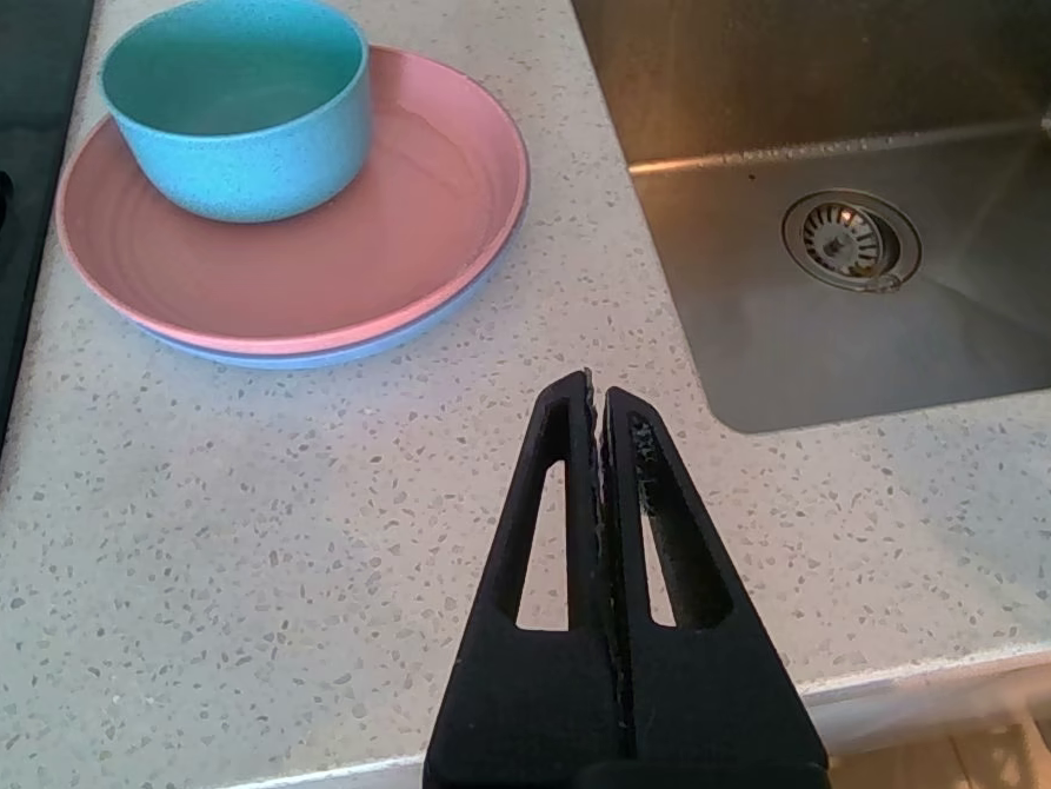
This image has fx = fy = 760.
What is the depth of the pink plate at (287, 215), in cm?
32.9
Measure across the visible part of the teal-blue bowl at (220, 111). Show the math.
True size ~ 10.9 cm
Edge pixels: (111, 111), (370, 111)
Size in the image = 370 - 111 = 259 px
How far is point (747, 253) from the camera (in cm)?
62.3
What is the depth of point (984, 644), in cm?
26.1
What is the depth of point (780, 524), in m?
0.284
